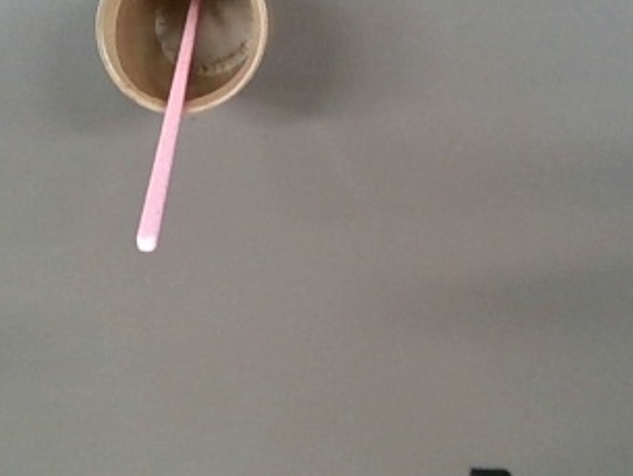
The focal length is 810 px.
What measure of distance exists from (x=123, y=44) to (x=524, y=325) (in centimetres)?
32.4

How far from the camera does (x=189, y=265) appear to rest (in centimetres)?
53.5

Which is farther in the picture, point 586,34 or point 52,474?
point 52,474

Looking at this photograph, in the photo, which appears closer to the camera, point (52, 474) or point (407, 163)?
point (407, 163)

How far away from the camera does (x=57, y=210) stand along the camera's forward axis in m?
0.522

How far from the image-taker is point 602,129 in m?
0.515

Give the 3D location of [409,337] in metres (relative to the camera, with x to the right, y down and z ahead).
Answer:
(0.063, 0.067, 0.554)

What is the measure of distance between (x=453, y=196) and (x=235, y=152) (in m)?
0.144

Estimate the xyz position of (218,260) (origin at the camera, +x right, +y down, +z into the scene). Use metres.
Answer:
(-0.065, 0.015, 0.534)

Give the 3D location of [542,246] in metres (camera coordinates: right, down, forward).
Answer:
(0.149, 0.005, 0.536)

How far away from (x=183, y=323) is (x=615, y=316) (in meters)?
0.292

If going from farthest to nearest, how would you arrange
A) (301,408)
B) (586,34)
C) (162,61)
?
1. (301,408)
2. (586,34)
3. (162,61)

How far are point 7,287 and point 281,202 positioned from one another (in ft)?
0.637

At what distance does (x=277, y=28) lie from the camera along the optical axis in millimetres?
491

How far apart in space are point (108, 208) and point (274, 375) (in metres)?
0.160

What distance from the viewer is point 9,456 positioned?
22.58 inches

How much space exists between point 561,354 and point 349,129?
0.214 metres

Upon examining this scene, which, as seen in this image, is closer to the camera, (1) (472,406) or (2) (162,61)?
(2) (162,61)

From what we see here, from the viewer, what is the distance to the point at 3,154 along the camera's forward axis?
0.510 meters

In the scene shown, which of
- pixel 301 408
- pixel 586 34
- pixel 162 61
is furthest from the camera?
pixel 301 408

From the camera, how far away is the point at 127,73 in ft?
1.250

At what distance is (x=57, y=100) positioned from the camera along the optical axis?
501mm

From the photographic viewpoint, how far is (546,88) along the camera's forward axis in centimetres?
50.6
